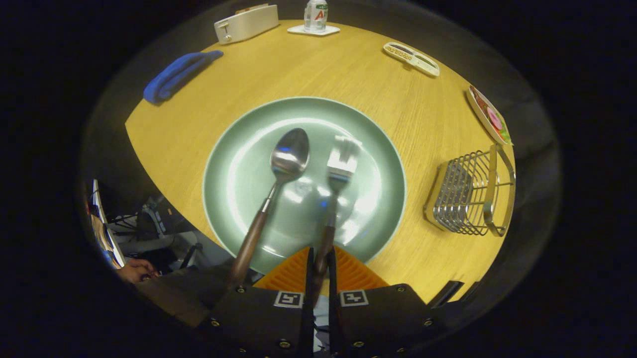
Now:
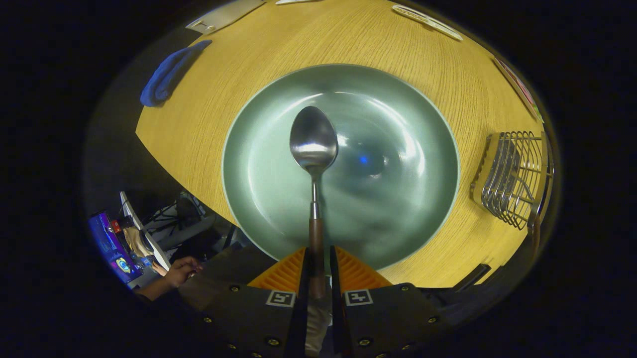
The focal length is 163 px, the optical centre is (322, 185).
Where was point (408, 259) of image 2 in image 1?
hidden
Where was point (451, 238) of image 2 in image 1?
[413, 254]
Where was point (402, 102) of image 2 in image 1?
[365, 135]
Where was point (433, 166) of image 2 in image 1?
[388, 186]
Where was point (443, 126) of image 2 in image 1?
[396, 152]
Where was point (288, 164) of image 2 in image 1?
[265, 178]
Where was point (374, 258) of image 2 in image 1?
hidden
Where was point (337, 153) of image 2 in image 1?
[308, 172]
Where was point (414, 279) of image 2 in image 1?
hidden
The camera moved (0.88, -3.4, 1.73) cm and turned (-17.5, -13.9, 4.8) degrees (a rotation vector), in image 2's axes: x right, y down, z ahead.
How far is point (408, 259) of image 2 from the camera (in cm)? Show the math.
In image 1: hidden, so can't triangulate
Depth by eye ≈ 15.9 cm
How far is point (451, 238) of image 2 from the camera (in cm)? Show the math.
In image 1: (413, 254)
Lens distortion: too large to triangulate
Depth by eye ≈ 14.3 cm
